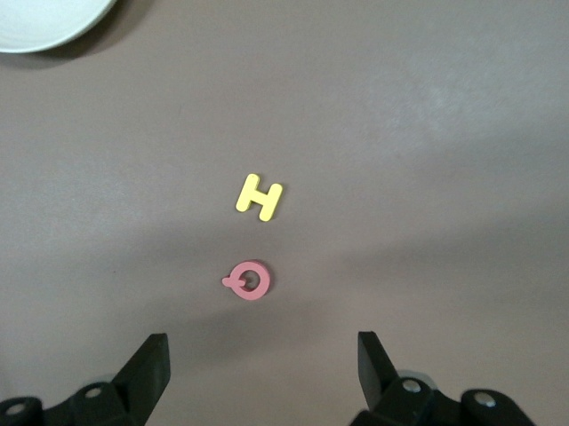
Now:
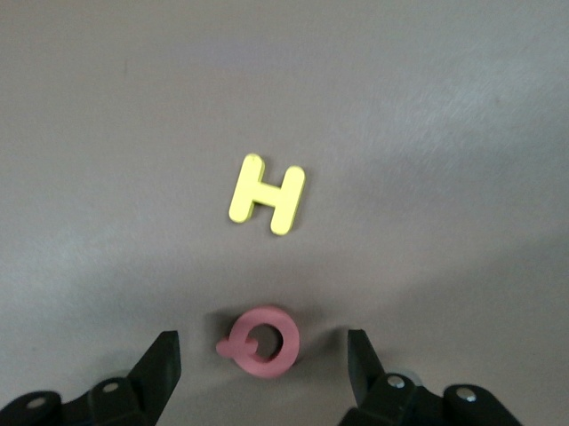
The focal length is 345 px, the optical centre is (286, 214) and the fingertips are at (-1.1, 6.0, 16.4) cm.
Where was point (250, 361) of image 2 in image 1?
[241, 290]
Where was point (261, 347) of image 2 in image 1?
[248, 282]
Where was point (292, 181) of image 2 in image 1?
[274, 191]
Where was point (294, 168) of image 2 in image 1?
[276, 184]
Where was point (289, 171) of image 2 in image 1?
[273, 185]
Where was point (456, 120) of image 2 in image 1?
[374, 164]
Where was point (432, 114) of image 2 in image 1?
[360, 159]
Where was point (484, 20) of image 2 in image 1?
[398, 108]
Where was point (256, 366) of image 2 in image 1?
[244, 293]
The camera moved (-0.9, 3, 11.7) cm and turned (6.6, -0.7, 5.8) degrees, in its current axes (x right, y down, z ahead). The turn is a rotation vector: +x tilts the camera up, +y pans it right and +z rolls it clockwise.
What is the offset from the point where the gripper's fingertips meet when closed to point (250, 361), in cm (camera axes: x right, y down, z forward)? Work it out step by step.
Match in image 1: (241, 290)
Lens distortion: small
With the camera's turn undone = (241, 290) rotated by (-6.6, 0.7, -5.8) degrees = (254, 337)
Disparity in y = 337 − 361 = -24 px
Pixels from centre = 337 − 214 = 123 px
Depth = (focal length × move down − pixels from centre × move ahead) / disparity = (345 × 3 − 123 × 11.7) / (-24) = (1035 − 1439.1) / (-24) = -404.1 / (-24) = 16.8 cm
Right of the camera = (x − centre x) × depth / focal length = (250 − 286) × 16.8 / 345 = -1.8 cm
Down from the camera = (y − centre y) × depth / focal length = (361 − 214) × 16.8 / 345 = 7.2 cm
From the fingertips = (right, down, depth) − fingertips = (-1.8, 7.2, 16.8) − (-1.1, 6.0, 16.4) = (-0.7, 1.2, 0.4) cm
Would closing now pinch that exact spot? maybe
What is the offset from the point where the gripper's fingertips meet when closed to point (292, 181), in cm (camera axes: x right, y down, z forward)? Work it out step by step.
Match in image 1: (274, 191)
Lens distortion: small
With the camera's turn undone = (274, 191) rotated by (-6.6, 0.7, -5.8) degrees = (278, 232)
Disparity in y = 232 − 181 = 51 px
Pixels from centre = 232 − 214 = 18 px
Depth = (focal length × move down − pixels from centre × move ahead) / disparity = (345 × 3 − 18 × 11.7) / 51 = (1035 − 210.6) / 51 = 824.4 / 51 = 16.2 cm
Right of the camera = (x − centre x) × depth / focal length = (292 − 286) × 16.2 / 345 = 0.3 cm
Down from the camera = (y − centre y) × depth / focal length = (181 − 214) × 16.2 / 345 = -1.5 cm
From the fingertips = (right, down, depth) − fingertips = (0.3, -1.5, 16.2) − (-1.1, 6.0, 16.4) = (1.4, -7.5, -0.2) cm
Would closing now pinch that exact spot? no
